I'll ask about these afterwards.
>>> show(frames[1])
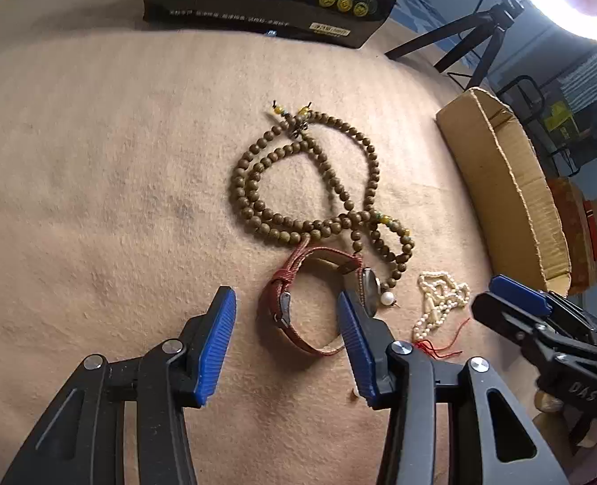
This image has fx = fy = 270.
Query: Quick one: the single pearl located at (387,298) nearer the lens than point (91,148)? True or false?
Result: False.
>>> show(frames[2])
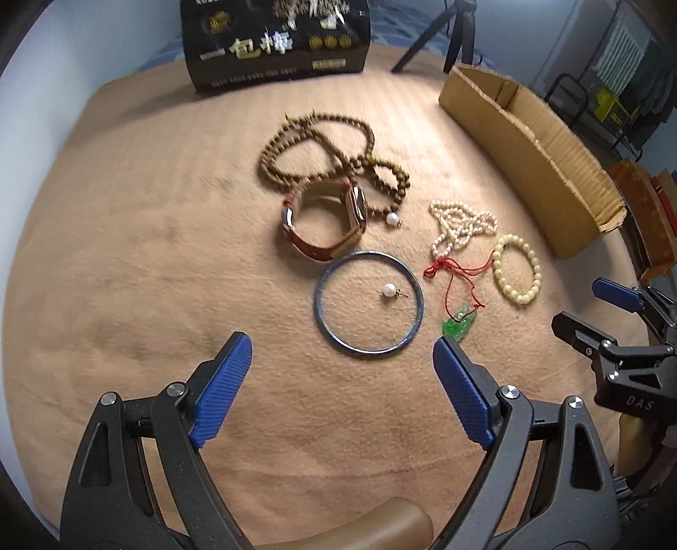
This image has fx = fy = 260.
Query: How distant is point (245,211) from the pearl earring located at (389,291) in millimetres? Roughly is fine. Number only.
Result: 119
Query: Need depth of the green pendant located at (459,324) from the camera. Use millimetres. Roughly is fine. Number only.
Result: 162
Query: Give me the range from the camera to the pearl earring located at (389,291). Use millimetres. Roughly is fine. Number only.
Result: 165
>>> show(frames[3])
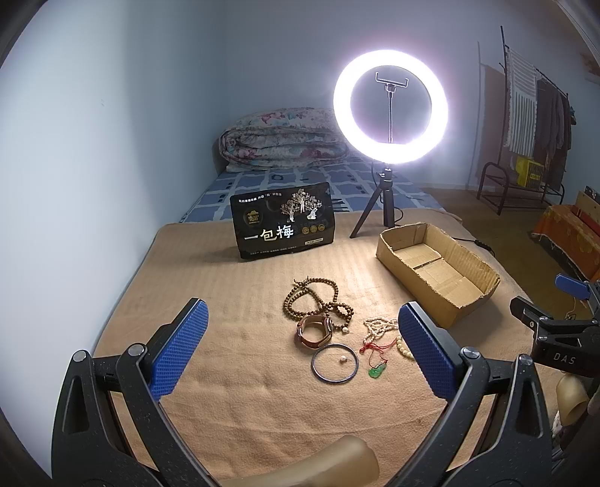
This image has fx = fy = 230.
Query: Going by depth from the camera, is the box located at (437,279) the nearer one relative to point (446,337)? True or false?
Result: False.
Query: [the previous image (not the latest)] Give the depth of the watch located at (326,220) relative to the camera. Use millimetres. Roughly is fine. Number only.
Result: 186
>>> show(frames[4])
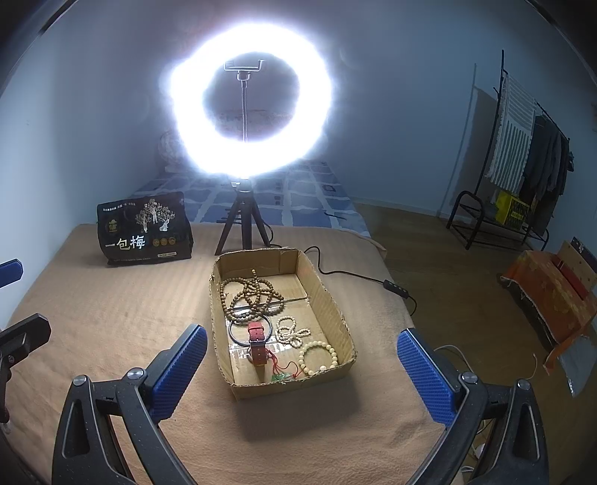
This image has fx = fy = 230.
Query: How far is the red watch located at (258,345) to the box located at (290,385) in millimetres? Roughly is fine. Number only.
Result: 64
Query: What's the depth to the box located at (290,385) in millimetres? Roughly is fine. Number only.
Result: 245
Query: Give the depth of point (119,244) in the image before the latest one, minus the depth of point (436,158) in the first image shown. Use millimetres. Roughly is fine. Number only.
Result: 193
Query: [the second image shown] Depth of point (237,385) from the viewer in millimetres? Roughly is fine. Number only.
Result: 95
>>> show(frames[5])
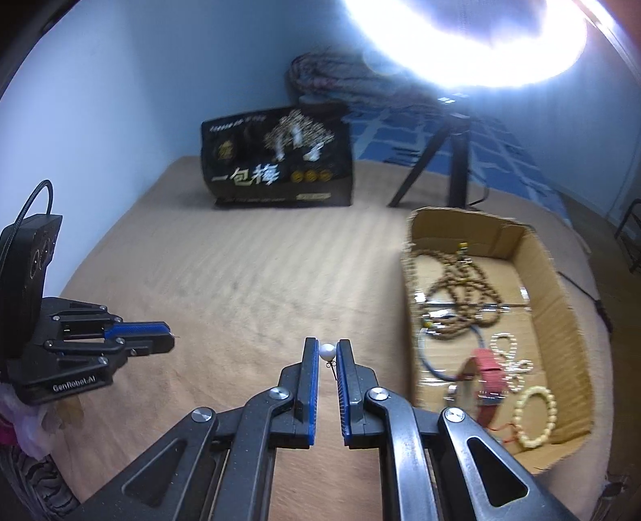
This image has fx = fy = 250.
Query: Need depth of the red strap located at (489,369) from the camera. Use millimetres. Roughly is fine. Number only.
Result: 128
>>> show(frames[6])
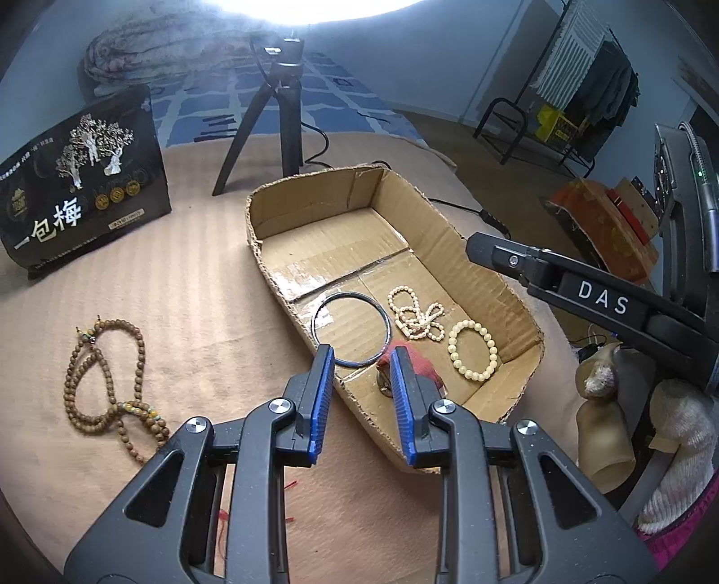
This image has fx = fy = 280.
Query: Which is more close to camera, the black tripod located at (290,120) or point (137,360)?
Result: point (137,360)
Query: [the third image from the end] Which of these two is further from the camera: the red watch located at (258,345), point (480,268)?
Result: point (480,268)
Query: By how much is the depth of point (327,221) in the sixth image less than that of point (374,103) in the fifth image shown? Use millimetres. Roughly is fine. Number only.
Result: 555
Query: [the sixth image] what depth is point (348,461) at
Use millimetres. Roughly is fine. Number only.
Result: 176
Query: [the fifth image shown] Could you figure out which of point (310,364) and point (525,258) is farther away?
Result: point (525,258)
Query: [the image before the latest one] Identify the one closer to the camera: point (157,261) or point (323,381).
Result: point (323,381)
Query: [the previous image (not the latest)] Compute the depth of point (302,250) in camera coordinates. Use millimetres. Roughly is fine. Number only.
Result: 310
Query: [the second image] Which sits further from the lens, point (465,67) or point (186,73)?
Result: point (186,73)
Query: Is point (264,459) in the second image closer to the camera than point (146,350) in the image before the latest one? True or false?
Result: True.
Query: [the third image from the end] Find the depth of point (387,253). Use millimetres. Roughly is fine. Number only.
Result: 1264
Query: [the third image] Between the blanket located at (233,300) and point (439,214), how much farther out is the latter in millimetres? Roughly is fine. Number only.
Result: 285
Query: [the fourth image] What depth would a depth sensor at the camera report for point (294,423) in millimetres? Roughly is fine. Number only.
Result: 242
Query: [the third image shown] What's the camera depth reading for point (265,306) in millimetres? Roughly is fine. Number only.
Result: 412
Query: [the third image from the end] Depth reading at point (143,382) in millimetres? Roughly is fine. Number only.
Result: 60
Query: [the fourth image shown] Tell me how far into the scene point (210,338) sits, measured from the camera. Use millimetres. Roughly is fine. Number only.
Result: 331
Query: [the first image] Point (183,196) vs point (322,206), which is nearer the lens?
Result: point (183,196)
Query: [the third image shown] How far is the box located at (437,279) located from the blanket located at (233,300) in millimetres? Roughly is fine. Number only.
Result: 430
